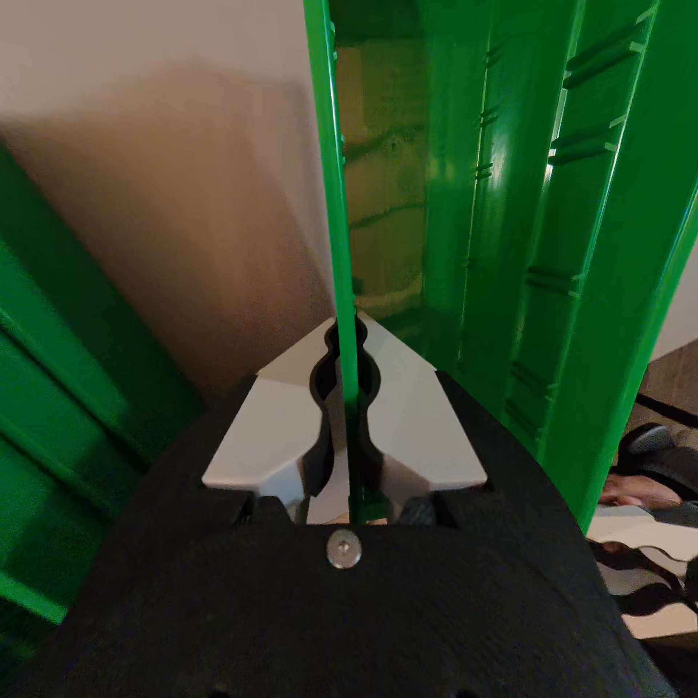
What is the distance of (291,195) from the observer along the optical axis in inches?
7.43

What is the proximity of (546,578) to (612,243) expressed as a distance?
4.64 inches

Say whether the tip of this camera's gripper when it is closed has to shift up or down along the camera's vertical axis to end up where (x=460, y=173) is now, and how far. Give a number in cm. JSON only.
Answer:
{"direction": "up", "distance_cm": 7.9}

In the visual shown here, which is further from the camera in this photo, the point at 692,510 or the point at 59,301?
the point at 692,510

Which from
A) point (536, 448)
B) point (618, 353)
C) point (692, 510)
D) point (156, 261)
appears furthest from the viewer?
point (692, 510)

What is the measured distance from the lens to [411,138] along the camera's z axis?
0.146 metres

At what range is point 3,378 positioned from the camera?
8.2 cm

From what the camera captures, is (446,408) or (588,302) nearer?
(446,408)

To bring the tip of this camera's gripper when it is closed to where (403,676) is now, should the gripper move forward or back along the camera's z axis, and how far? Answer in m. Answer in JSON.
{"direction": "back", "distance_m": 0.115}

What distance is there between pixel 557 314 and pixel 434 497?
0.108 meters

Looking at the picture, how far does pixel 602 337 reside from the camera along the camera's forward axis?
11.2cm

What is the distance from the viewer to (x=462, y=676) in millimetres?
38

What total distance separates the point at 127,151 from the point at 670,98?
0.231 meters

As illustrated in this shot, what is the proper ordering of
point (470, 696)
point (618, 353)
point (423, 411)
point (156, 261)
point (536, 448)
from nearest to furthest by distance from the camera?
point (470, 696)
point (423, 411)
point (618, 353)
point (536, 448)
point (156, 261)

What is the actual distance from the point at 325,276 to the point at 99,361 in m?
0.138

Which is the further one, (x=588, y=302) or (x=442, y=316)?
(x=442, y=316)

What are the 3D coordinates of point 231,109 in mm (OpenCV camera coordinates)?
(-66, -136, 166)

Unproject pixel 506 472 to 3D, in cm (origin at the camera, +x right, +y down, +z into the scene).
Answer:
(3.6, 2.8, 6.7)

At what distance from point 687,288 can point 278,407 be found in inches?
18.63

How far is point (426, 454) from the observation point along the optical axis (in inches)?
2.78

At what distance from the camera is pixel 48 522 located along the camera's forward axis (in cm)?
7.5

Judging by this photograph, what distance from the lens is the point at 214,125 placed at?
0.166 metres

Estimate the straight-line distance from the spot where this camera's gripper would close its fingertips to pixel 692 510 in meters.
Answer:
0.282

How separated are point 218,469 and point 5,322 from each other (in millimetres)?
86

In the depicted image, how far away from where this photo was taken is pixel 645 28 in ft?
0.299

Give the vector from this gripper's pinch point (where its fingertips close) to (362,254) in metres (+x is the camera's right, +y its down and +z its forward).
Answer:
(0.008, -0.038, 0.010)

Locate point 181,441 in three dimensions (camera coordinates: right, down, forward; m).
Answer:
(-0.042, 0.023, 0.073)
